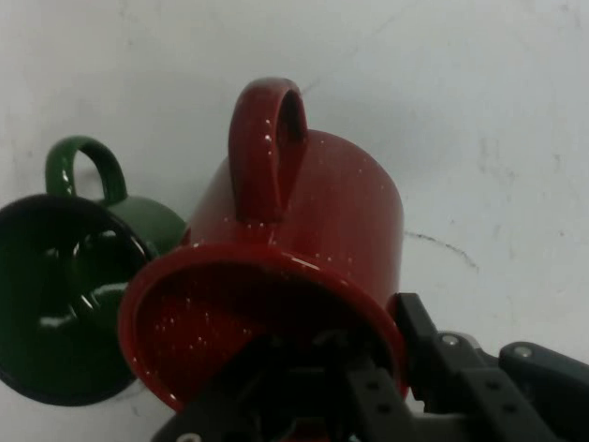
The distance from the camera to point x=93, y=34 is 30.8 cm.
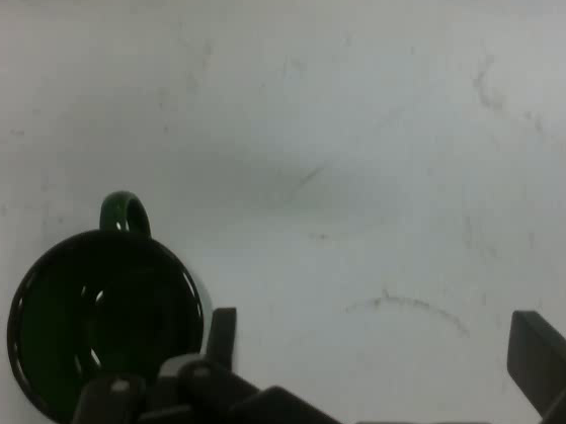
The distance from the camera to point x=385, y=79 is 37.8 cm.
